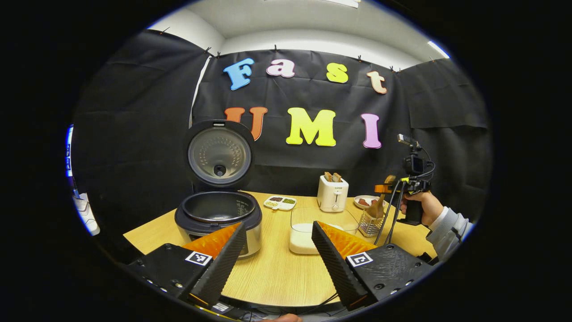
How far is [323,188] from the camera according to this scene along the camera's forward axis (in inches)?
23.88

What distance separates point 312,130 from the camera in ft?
2.94

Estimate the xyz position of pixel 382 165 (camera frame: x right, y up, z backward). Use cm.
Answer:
(68.3, -3.5, -83.3)

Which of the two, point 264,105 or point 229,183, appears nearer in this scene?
point 229,183

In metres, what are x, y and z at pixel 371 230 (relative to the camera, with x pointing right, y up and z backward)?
(0.296, -0.272, -0.368)

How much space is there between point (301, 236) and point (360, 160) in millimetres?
770

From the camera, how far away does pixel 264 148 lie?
90.4 centimetres

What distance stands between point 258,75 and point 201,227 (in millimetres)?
1111

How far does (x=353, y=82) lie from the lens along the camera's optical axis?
2.816 feet

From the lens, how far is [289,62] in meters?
0.87

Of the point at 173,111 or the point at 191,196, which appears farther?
the point at 173,111

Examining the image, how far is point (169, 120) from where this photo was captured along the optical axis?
68.3cm

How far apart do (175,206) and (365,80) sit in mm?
1836

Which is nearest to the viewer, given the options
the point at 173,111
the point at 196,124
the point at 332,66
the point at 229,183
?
the point at 196,124

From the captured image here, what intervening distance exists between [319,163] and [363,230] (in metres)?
0.57

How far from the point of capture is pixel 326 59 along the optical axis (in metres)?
0.85

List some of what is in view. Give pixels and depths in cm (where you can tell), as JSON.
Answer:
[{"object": "wire chopstick holder", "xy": [370, 222]}, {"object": "rice cooker", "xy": [218, 215], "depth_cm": 38.4}]

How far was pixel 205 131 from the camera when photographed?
13.71 inches
